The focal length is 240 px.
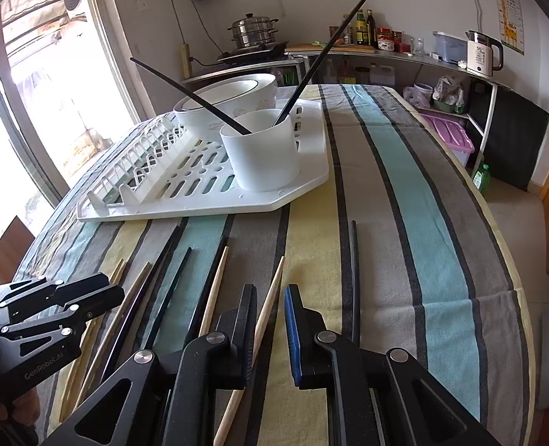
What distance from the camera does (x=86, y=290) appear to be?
5.76 inches

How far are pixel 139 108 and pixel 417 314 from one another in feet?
4.621

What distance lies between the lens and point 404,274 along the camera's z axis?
0.152 m

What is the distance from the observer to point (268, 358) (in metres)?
0.130

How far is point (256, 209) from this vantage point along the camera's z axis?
0.201 m

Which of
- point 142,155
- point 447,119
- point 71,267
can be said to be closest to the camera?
point 71,267

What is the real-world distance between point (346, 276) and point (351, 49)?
1.110m

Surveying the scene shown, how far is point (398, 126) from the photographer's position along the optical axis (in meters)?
0.301

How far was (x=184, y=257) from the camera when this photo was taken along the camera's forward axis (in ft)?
0.646

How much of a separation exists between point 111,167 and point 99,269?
25.7 centimetres

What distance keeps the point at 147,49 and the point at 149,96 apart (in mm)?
279

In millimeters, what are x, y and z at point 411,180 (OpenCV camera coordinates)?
(145, -46, 217)

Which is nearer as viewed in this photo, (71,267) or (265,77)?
(71,267)

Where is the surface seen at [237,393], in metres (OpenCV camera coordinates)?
(-0.022, 0.103, 0.115)

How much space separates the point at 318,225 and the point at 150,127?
1.709ft

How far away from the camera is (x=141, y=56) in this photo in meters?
0.842

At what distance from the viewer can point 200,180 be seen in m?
0.265

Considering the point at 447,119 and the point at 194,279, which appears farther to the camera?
the point at 447,119

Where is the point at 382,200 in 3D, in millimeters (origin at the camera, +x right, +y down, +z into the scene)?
(101, -22, 205)

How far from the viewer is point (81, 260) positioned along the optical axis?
0.727ft

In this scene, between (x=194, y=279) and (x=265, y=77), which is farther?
(x=265, y=77)

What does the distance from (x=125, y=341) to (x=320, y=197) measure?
0.217 metres

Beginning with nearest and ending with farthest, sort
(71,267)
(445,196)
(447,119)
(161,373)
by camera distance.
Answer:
(161,373), (445,196), (71,267), (447,119)
